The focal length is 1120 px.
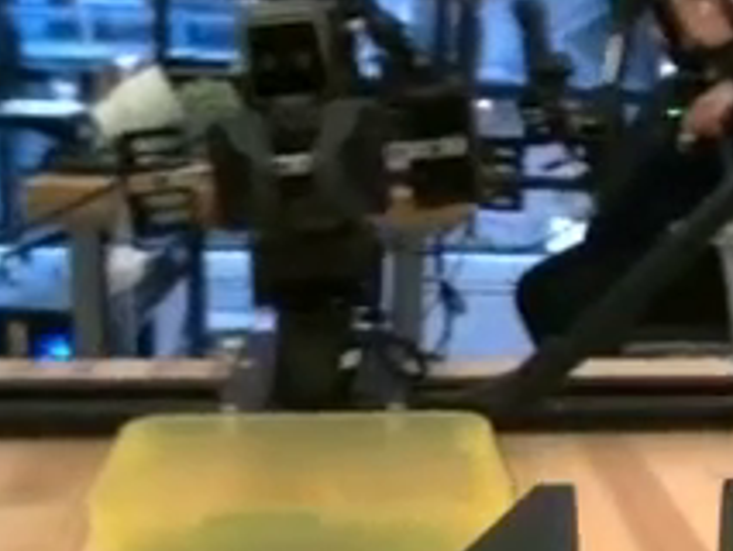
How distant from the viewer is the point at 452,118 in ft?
2.00

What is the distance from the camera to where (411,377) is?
0.80m

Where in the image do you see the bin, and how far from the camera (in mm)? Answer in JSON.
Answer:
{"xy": [290, 528], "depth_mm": 491}

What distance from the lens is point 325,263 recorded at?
0.73 m

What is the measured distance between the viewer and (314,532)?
49.2 cm

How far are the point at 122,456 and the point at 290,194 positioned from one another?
6.31 inches

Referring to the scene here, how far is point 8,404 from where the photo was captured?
0.80 meters

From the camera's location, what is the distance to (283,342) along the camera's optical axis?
767 mm

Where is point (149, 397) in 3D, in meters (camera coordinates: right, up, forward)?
(-0.149, -0.088, 0.824)

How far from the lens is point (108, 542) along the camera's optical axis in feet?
1.62

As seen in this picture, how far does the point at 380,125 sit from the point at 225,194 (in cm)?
8.8

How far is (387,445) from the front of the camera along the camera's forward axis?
61.0 cm

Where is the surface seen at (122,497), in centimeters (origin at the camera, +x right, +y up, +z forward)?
(-11.5, -10.8, 56.0)
